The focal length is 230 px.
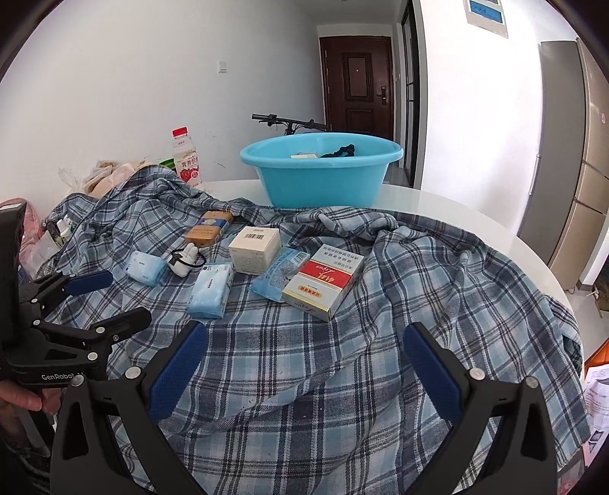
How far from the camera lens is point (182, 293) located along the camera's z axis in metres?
0.28

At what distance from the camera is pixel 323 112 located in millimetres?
3522

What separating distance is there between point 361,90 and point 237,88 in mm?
2844

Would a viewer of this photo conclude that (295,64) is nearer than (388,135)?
Yes

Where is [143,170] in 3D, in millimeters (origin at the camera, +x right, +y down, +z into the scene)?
(-397, -213, 454)

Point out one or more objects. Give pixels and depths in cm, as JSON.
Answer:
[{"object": "bare white table", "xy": [457, 217], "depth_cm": 39.2}, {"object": "red-and-white box", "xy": [324, 282], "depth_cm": 24.4}]

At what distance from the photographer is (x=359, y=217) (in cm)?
28.6

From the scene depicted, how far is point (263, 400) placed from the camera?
16.8 centimetres

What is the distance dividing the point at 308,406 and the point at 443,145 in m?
1.62

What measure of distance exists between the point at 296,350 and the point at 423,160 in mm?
1595

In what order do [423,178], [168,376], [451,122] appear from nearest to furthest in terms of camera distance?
[168,376] < [451,122] < [423,178]

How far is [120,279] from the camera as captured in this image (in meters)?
0.29

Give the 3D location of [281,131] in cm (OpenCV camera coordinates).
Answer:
(-21.9, -121.5, 206.1)

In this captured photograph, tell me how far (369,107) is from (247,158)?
3961 millimetres

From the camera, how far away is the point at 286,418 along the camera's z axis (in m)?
0.15

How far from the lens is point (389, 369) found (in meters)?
0.18

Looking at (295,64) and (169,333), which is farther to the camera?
(295,64)

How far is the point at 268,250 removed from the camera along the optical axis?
27.8cm
